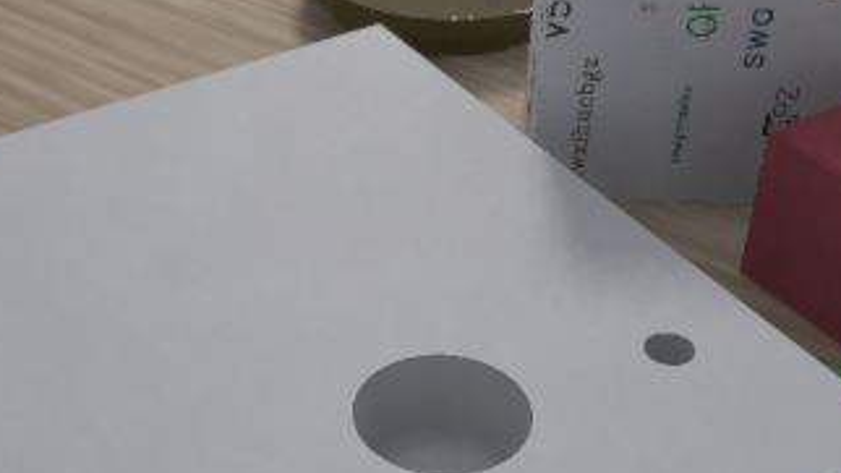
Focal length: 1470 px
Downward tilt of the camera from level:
36 deg
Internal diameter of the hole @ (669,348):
0.4 inches
